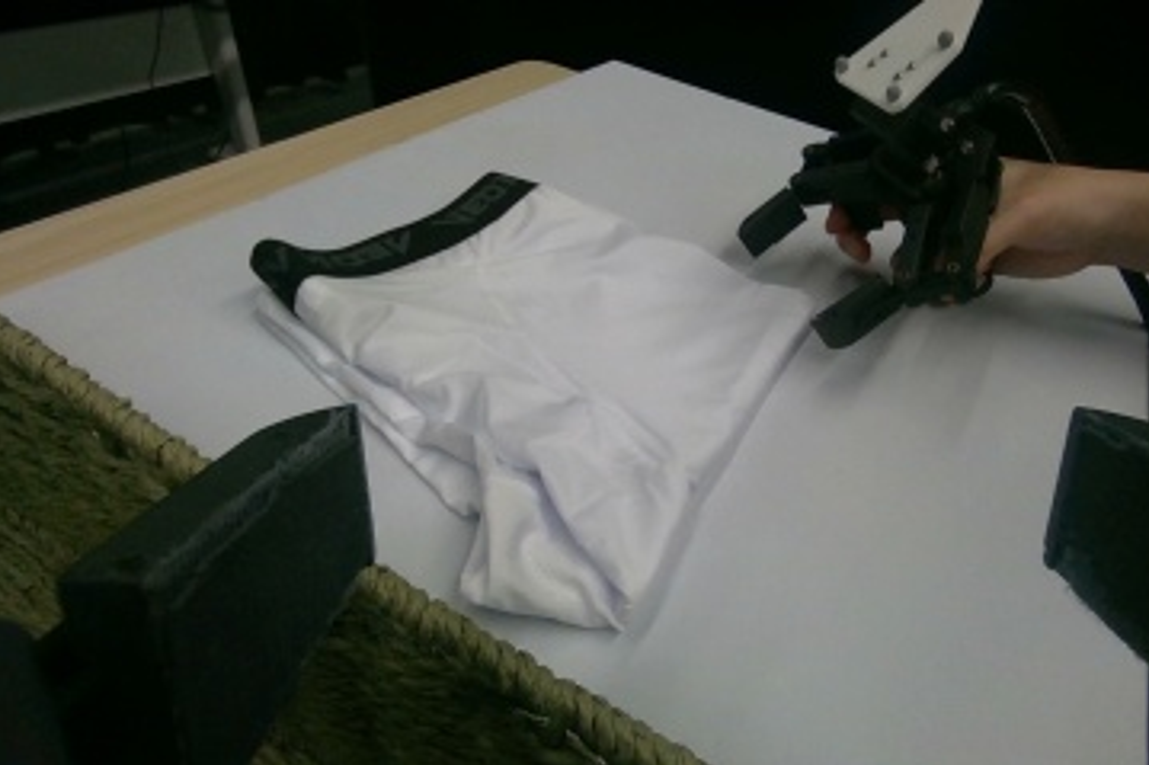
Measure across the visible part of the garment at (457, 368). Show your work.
Actual size ≈ 22.4 cm
Edge pixels: (271, 287), (711, 479)
Apparent size = √((711 - 271)² + (479 - 287)²) = 480 px
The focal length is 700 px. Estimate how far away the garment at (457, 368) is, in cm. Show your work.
Distance from the camera = focal length × actual size / apparent size = 700 × 22.4 / 480 = 32.7 cm
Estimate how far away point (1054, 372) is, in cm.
38.7
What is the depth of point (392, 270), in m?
0.36
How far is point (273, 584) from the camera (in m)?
0.07
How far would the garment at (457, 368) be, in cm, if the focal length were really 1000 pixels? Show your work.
Distance from the camera = focal length × actual size / apparent size = 1000 × 22.4 / 480 = 46.7 cm
